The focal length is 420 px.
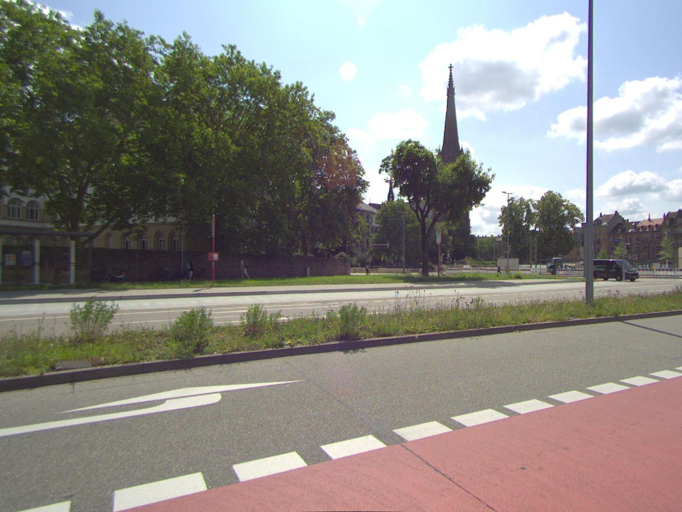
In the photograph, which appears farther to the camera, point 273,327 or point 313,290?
point 313,290

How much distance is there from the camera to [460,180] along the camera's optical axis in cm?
3225

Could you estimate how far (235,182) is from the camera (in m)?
31.9

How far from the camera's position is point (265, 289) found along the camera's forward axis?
20.1 meters

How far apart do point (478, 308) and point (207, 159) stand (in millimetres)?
27115

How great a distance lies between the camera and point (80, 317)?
6.42 m

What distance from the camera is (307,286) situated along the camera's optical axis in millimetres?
21255

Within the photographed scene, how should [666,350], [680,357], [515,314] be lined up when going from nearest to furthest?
[680,357], [666,350], [515,314]

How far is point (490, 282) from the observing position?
88.4 ft

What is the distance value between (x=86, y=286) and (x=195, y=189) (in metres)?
10.0

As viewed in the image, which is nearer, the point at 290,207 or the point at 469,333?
the point at 469,333

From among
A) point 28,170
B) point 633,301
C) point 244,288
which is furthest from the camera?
point 28,170

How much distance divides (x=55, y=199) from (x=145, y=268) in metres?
7.10

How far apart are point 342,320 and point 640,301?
32.1 ft

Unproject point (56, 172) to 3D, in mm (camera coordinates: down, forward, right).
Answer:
(-5166, 27711, -18288)

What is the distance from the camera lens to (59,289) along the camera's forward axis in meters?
18.3

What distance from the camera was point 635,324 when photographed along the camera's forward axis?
9448 millimetres

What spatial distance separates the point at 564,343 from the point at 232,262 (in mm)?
34395

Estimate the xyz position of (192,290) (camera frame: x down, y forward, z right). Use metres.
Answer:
(1.47, 18.59, -6.47)

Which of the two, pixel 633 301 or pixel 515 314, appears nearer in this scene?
pixel 515 314

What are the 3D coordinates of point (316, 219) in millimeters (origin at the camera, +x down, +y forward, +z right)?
(-3540, 42287, -2412)

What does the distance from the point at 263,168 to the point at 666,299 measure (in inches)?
1085

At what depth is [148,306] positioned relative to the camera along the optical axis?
46.0 feet
